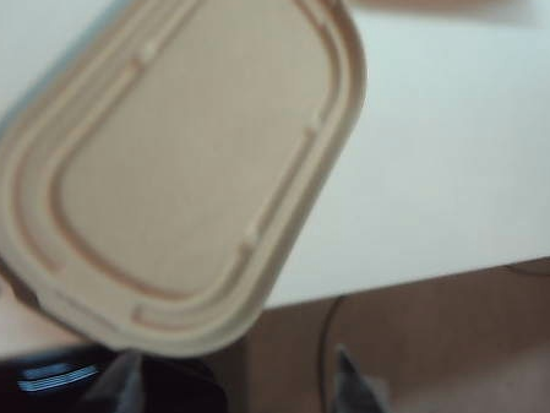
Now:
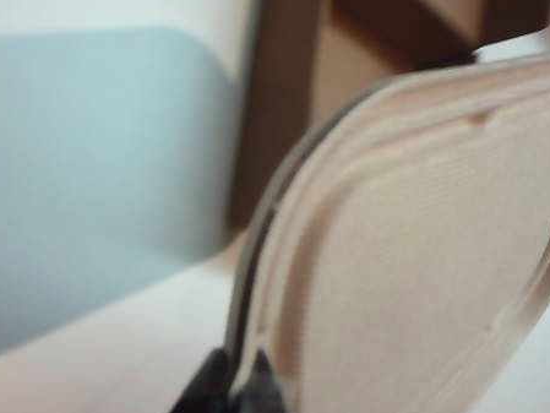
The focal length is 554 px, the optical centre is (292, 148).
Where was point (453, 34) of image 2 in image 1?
out of view
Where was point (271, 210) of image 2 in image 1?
moved
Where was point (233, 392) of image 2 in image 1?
on the gripper
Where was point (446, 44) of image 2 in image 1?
out of view
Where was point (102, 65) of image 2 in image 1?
out of view
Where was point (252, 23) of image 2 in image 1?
out of view
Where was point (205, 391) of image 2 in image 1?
on the gripper
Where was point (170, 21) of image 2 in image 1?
out of view
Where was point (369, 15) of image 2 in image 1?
out of view
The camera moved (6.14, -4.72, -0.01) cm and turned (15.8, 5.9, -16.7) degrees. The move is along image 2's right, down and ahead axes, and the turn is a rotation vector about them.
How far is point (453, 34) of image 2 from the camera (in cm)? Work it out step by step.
In image 1: out of view, so can't triangulate
Depth by eye ≈ 47.4 cm
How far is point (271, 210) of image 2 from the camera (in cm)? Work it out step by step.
In image 1: it moved, so can't triangulate
Depth by eye ≈ 9.5 cm
